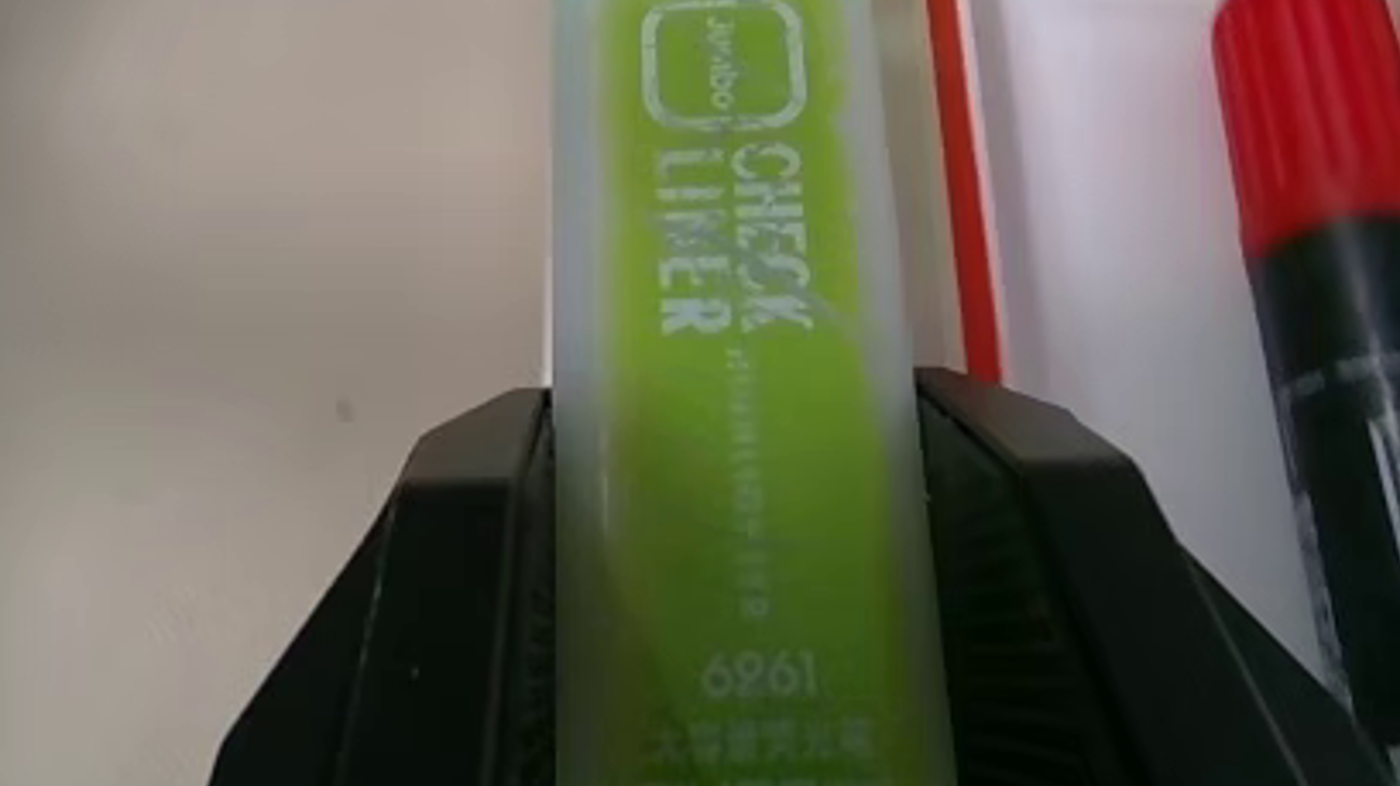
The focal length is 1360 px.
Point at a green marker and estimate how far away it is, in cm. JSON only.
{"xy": [756, 749], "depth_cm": 8.0}
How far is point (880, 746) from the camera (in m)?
0.080
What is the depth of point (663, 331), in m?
0.090
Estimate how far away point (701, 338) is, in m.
0.089
